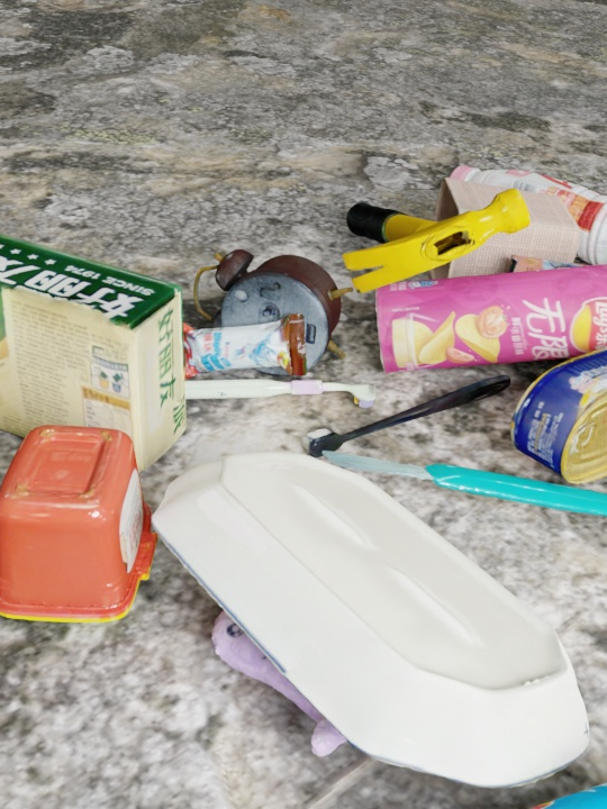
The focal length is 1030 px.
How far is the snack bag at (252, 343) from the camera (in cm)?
73.7
